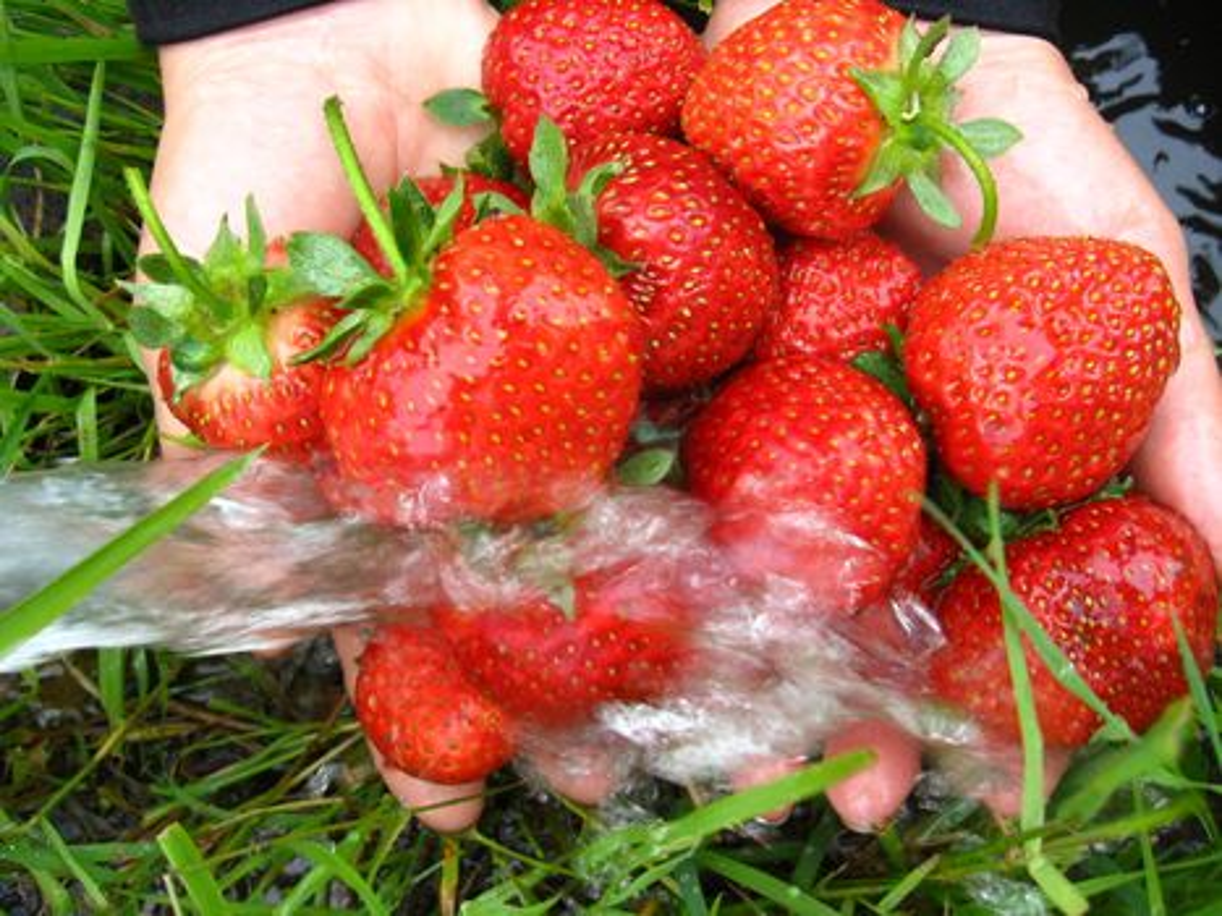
How far does the camera sit from the strawberry calyx located at <393, 242>? Measure in centimeters.
The strawberry calyx located at <393, 242> appears at a camera distance of 33.8 centimetres.
To pick up the strawberry stem located at <365, 189>, how wide is it across? Measure in centimeters.
The real-world width of the strawberry stem located at <365, 189> is close to 0.3 centimetres.
How far is the strawberry located at <469, 362> from me, looking through this camera? Measure in centimeters.
Looking through the camera, the strawberry located at <469, 362> is about 33.7 centimetres away.
